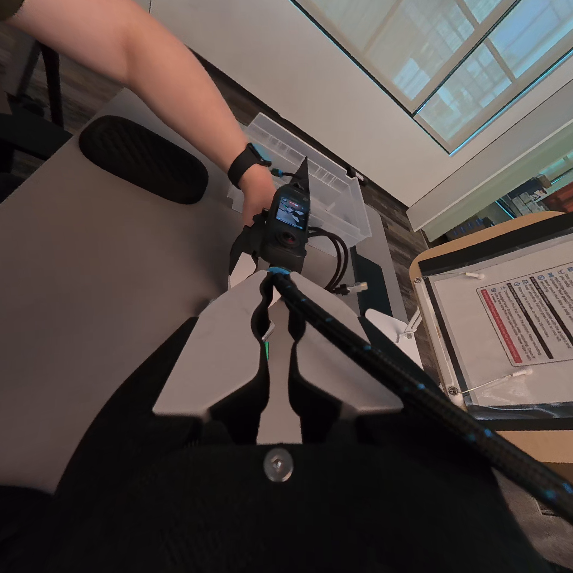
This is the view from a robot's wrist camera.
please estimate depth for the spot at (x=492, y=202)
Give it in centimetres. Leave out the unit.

295

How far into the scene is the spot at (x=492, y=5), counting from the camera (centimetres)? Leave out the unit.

207

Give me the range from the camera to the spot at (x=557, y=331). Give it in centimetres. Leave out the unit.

33

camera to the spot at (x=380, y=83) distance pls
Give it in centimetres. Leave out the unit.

246

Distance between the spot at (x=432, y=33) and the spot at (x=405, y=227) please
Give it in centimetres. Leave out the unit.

176

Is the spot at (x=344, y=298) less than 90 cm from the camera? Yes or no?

Yes.

